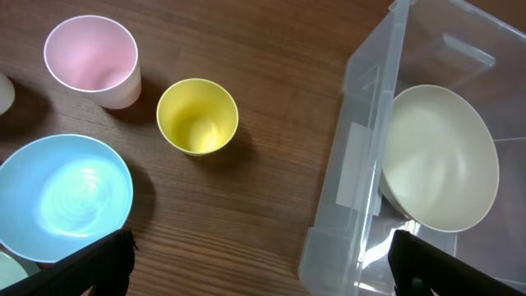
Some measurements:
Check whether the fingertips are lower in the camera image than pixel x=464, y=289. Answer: no
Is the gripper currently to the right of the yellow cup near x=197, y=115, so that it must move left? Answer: yes
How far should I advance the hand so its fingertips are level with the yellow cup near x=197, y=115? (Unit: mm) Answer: 245 millimetres
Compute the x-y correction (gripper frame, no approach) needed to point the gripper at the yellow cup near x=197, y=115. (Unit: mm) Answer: 82 millimetres left; 37 millimetres down
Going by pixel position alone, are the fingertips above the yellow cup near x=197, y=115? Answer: no
